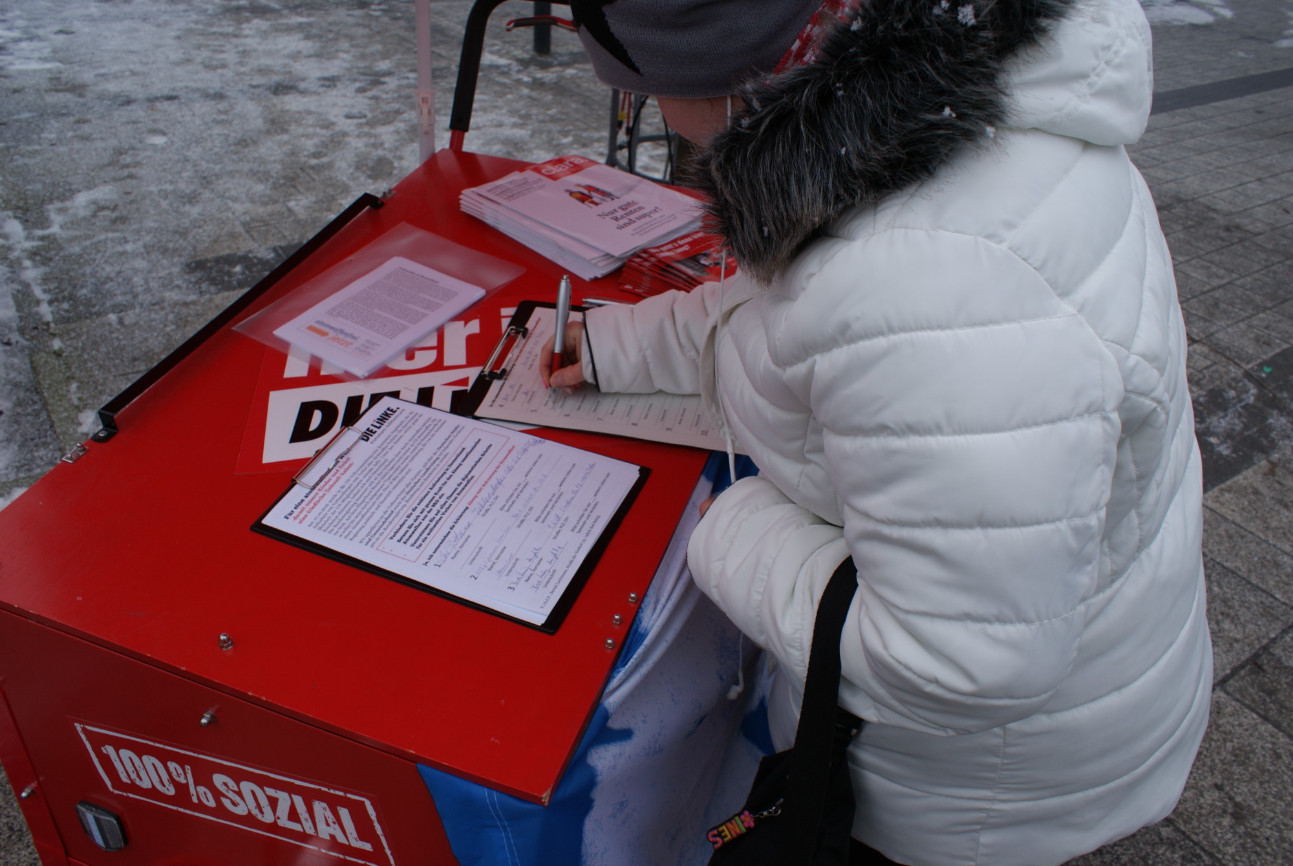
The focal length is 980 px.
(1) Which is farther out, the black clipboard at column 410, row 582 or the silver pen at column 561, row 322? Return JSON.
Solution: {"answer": "silver pen"}
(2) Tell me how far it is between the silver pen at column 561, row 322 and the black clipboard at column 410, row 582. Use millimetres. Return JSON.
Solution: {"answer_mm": 347}
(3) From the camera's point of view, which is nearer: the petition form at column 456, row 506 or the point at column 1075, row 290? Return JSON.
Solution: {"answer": "point at column 1075, row 290"}
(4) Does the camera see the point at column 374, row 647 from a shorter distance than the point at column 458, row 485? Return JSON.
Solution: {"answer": true}
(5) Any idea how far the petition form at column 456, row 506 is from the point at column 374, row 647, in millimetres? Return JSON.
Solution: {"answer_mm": 158}
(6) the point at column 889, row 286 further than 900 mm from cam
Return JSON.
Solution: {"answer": false}
